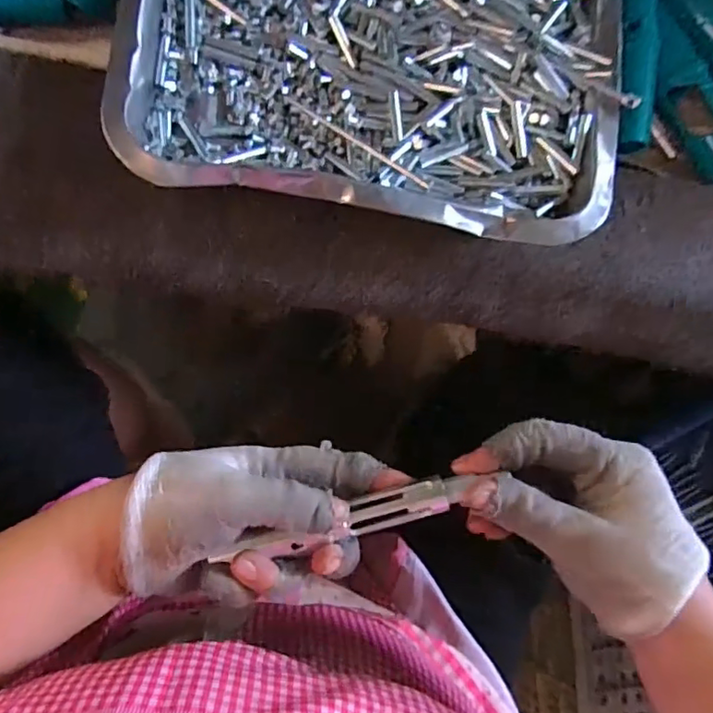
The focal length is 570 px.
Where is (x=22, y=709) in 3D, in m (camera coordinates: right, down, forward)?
(-0.135, 0.143, 0.207)

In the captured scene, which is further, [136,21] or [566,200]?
[566,200]

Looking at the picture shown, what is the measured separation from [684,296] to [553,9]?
0.573ft

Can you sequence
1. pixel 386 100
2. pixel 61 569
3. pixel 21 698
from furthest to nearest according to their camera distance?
pixel 386 100, pixel 61 569, pixel 21 698

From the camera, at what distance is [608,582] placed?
26.1 centimetres

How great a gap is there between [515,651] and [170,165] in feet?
2.35

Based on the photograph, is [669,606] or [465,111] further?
[465,111]

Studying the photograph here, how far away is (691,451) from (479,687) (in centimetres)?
41.2

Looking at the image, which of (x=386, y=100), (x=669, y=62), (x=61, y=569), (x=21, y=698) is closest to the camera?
(x=21, y=698)

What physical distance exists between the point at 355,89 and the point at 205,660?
0.956ft

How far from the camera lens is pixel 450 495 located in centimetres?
27.0

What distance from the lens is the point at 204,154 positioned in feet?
0.93

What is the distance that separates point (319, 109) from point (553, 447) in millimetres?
208

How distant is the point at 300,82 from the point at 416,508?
0.23 meters

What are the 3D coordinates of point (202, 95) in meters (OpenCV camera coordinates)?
(-0.081, -0.134, 0.295)

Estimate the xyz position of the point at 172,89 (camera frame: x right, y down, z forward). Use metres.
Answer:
(-0.095, -0.135, 0.288)

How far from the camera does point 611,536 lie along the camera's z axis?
0.26 meters

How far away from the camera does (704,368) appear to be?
38.1 centimetres

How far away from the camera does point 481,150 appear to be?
31.6 cm

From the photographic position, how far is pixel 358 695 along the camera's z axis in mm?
240

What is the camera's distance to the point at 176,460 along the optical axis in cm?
25.5

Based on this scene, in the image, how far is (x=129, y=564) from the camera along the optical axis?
244 mm

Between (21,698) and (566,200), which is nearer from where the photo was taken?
(21,698)
